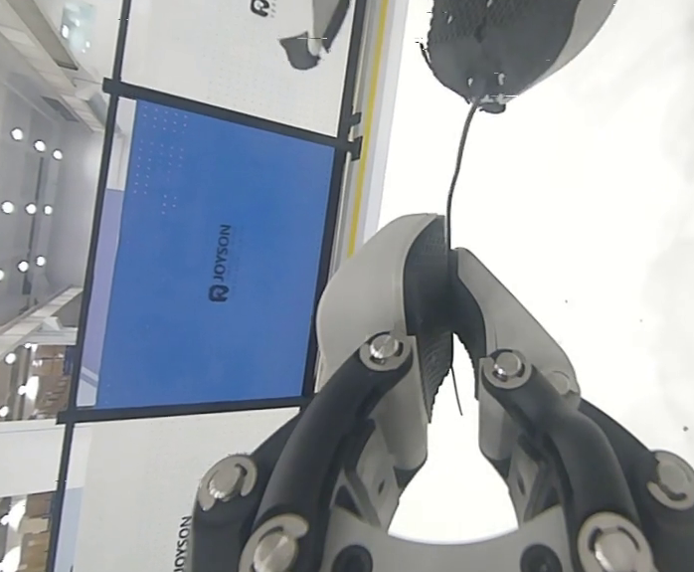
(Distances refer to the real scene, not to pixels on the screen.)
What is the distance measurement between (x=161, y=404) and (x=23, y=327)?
3.602 m

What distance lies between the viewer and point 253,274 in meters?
2.403

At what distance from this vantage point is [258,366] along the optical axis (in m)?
2.469

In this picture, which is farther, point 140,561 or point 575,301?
point 140,561

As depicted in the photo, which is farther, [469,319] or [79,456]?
[79,456]

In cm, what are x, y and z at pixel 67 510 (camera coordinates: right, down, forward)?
(-113.1, 92.6, 225.0)

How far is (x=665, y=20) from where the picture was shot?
0.187 metres

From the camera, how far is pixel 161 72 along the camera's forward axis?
2.145m

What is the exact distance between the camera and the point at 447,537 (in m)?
0.339

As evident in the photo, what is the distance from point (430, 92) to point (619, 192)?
0.267m

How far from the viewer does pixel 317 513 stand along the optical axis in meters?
0.070

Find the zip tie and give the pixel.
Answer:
[458, 161]

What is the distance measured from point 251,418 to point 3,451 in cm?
312.3

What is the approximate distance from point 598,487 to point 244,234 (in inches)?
93.60

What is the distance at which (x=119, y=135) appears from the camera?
2.144 metres

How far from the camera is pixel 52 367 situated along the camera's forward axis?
4994 mm

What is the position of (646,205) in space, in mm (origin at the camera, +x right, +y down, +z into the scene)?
(149, -40, 193)

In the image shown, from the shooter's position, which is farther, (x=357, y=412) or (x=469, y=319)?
(x=469, y=319)
